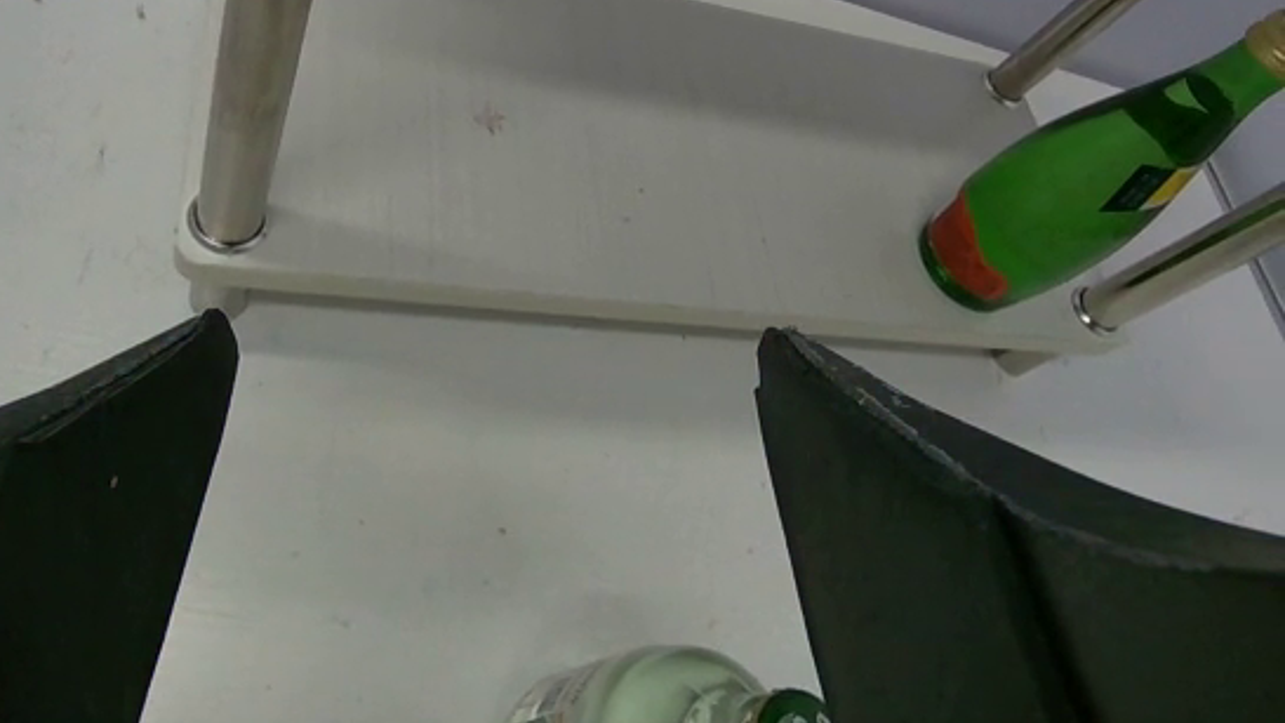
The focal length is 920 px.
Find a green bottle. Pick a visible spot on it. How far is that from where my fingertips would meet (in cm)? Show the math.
Where the fingertips would meet: pixel (491, 344), depth ≈ 14.9 cm
Green bottle: pixel (1074, 191), depth ≈ 40.6 cm
Forward = object depth - fingertip depth = 40.6 - 14.9 = 25.7 cm
Right of the fingertips ≈ 24.9 cm
Down from the fingertips ≈ -3.7 cm
Straight-line distance = √(forward² + right² + down²) = √(25.7² + 24.9² + (-3.7)²) = 36.0 cm
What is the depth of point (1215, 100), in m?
0.37
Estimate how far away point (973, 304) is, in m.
0.47
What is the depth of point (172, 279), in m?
0.40
